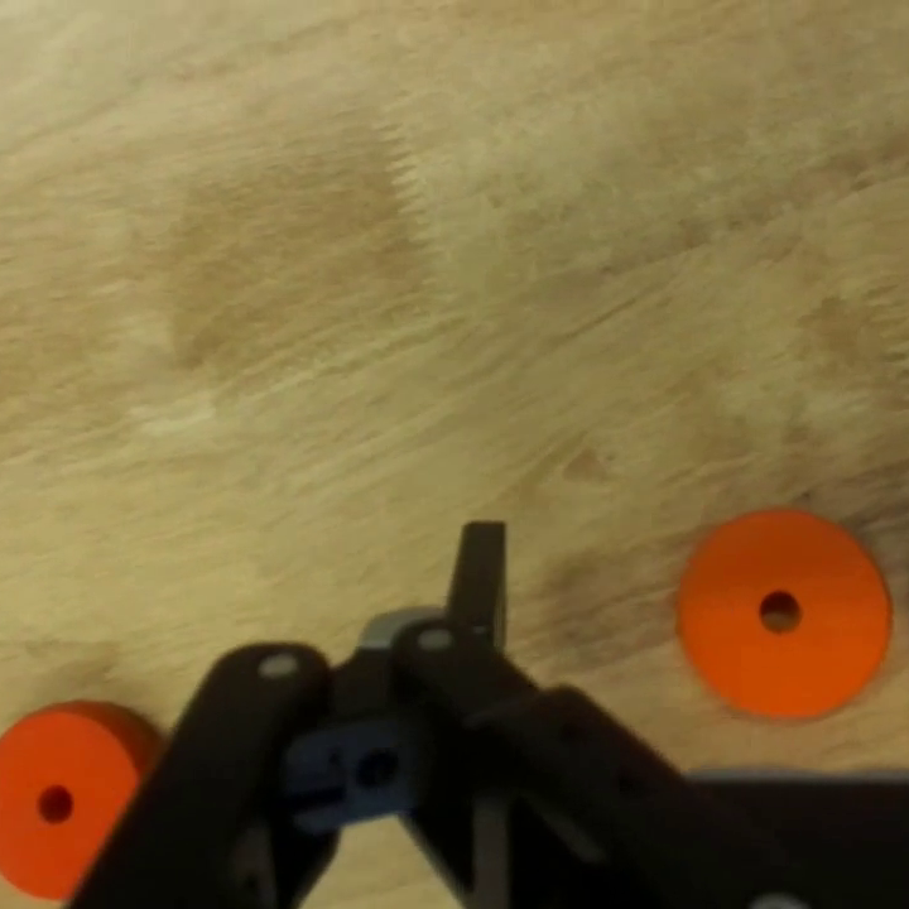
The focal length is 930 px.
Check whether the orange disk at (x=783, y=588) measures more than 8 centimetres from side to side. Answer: no
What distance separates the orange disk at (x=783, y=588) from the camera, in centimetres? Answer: 16.4 centimetres
